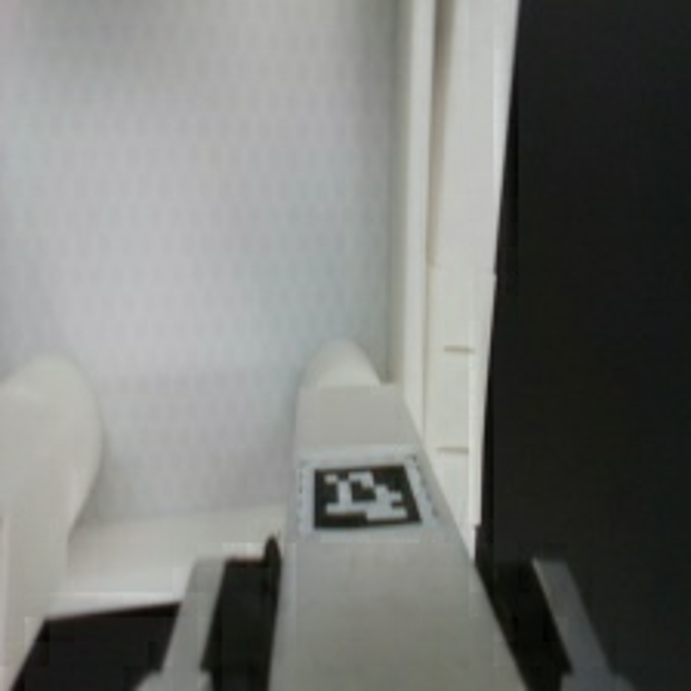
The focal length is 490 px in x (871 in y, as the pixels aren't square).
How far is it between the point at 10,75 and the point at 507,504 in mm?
204

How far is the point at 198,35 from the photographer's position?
16.6 centimetres

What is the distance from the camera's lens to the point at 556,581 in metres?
0.083

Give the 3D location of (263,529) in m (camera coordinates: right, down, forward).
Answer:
(-0.031, 0.039, 0.177)

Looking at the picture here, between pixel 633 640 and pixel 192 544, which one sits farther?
pixel 633 640

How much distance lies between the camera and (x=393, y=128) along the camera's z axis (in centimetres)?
17.5

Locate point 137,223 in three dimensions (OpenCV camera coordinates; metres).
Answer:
(-0.074, -0.023, 0.171)

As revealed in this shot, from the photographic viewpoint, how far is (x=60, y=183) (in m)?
0.166

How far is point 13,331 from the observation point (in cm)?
16.9

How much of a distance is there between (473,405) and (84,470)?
13.1 centimetres

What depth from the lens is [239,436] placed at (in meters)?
0.185

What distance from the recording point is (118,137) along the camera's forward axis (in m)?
0.166

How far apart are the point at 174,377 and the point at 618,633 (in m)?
0.203

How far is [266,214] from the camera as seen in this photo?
0.176 metres

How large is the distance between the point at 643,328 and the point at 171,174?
0.628 ft

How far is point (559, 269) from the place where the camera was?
197mm

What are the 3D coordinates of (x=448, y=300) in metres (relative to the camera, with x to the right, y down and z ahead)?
(0.033, -0.007, 0.164)

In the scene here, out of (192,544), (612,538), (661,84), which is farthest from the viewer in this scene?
(612,538)

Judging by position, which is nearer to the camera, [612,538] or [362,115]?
[362,115]

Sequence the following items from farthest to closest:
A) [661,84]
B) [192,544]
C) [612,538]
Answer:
1. [612,538]
2. [661,84]
3. [192,544]

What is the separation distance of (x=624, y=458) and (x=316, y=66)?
0.525 ft

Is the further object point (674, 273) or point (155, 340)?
point (674, 273)

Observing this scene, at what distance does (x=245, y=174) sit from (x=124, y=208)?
0.042 metres
